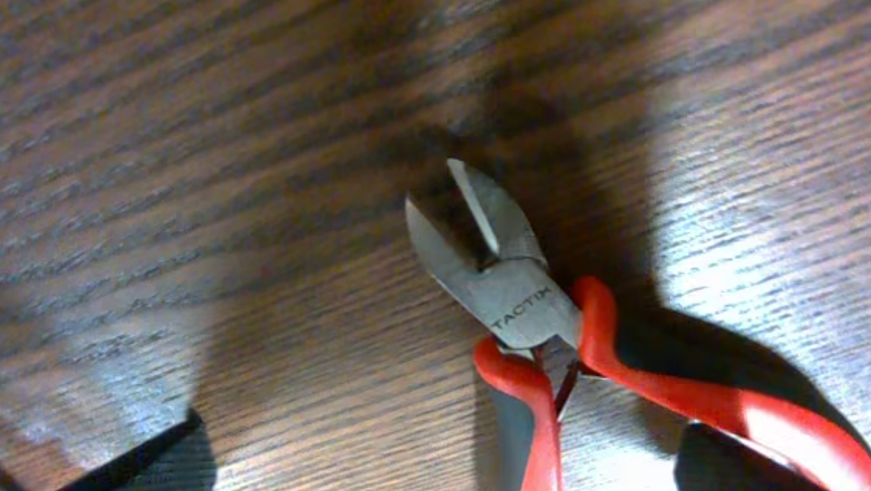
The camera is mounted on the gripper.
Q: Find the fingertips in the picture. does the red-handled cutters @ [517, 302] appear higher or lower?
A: higher
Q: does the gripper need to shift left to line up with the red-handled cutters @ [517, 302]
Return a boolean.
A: false
